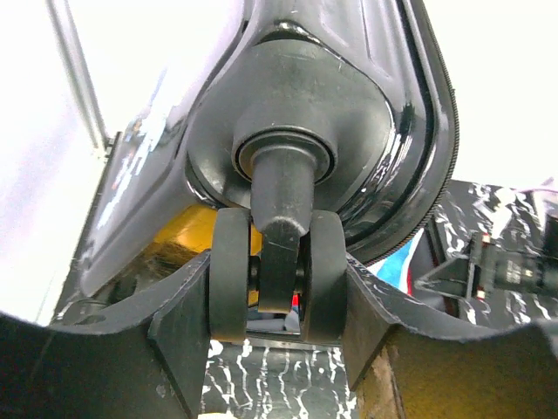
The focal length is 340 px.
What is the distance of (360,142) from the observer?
0.144 metres

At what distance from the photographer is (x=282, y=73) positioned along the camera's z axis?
134mm

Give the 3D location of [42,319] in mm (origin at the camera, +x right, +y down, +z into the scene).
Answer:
(-347, 156, 489)

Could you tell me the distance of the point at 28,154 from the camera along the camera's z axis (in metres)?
0.448

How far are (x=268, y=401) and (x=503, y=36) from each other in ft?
2.146

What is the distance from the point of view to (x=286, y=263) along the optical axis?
0.409ft

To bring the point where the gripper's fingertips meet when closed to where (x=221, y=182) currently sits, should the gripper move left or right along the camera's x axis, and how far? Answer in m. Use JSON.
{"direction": "left", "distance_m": 0.025}

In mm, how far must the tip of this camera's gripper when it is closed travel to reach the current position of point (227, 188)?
38

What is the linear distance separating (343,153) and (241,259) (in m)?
0.062

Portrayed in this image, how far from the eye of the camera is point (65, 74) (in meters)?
0.519

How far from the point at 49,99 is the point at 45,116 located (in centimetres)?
2.6

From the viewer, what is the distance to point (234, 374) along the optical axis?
50.2 centimetres

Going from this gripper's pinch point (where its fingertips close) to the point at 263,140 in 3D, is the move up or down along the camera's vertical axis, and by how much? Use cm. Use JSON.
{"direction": "up", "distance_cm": 4.6}

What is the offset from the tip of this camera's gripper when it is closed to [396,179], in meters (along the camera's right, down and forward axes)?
(0.056, -0.035, 0.008)

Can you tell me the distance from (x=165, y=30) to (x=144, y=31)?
0.107 ft

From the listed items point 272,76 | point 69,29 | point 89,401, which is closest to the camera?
point 89,401

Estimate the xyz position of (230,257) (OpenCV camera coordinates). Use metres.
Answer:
(-0.018, 0.016, 0.122)

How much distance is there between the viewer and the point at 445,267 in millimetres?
506

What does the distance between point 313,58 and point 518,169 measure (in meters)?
0.881

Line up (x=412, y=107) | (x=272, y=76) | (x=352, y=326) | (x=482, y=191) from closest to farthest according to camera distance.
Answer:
(x=352, y=326) → (x=272, y=76) → (x=412, y=107) → (x=482, y=191)

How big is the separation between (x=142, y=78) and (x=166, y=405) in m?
0.617

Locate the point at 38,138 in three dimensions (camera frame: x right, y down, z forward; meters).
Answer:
(-0.336, -0.103, 0.468)

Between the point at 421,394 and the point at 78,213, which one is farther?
the point at 78,213

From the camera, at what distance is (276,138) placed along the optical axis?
0.124 m

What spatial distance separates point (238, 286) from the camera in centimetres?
12.0

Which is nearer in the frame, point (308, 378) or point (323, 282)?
point (323, 282)

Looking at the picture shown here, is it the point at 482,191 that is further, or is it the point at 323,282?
the point at 482,191
